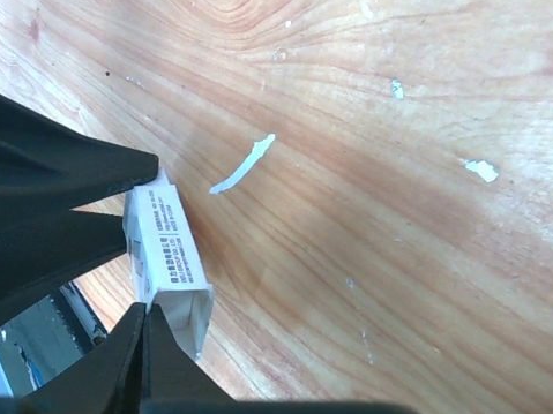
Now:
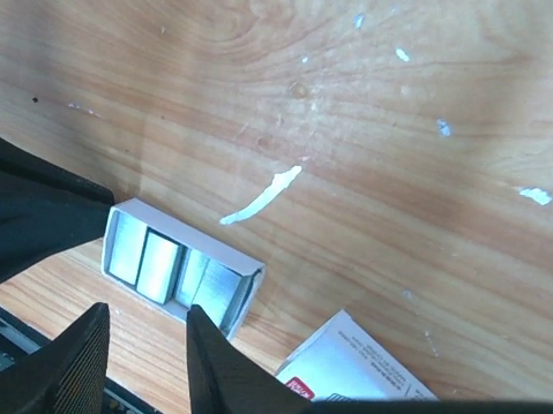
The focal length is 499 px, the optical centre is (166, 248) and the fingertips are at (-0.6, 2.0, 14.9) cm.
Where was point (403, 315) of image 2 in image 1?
[344, 308]
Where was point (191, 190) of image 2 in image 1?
[193, 158]
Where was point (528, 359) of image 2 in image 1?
[461, 382]
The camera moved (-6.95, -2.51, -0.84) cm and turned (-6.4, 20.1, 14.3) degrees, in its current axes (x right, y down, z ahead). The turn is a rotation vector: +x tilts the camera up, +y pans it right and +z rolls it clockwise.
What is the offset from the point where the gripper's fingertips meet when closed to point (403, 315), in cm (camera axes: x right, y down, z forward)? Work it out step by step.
Match in image 1: (344, 308)
Lens distortion: small
With the camera's turn undone = (344, 308) rotated by (6.4, -20.1, -14.3) degrees = (165, 228)
Disparity in x = 165 - 403 = -238 px
Pixels from centre = 165 - 166 = -1 px
Depth = (focal length * move right - pixels from centre * move ahead) / disparity = (499 * (-6.95) - (-1) * (-0.84)) / (-238) = (-3468.05 - 0.84) / (-238) = -3468.89 / (-238) = 14.6 cm
Right of the camera = (x - centre x) * depth / focal length = (403 - 166) * 14.6 / 499 = 6.9 cm
Down from the camera = (y - centre y) * depth / focal length = (315 - 248) * 14.6 / 499 = 2.0 cm
From the fingertips = (right, down, depth) - fingertips = (6.9, 2.0, 14.6) - (-0.6, 2.0, 14.9) = (7.5, 0.0, -0.3) cm
Between the fingers? no
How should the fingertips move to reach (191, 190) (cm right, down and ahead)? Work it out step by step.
Match in image 1: (193, 158)
Lens distortion: small
With the camera's turn undone = (193, 158) rotated by (6.4, -20.1, -14.3) degrees = (-20, 111)
Disparity in x = -20 - 191 = -211 px
Pixels from centre = -20 - 166 = -186 px
Depth = (focal length * move right - pixels from centre * move ahead) / disparity = (499 * (-6.95) - (-186) * (-0.84)) / (-211) = (-3468.05 - 156.24) / (-211) = -3624.29 / (-211) = 17.2 cm
Right of the camera = (x - centre x) * depth / focal length = (191 - 166) * 17.2 / 499 = 0.9 cm
Down from the camera = (y - centre y) * depth / focal length = (190 - 248) * 17.2 / 499 = -2.0 cm
From the fingertips = (right, down, depth) - fingertips = (0.9, -2.0, 17.2) - (-0.6, 2.0, 14.9) = (1.5, -4.0, 2.3) cm
Between the fingers? no
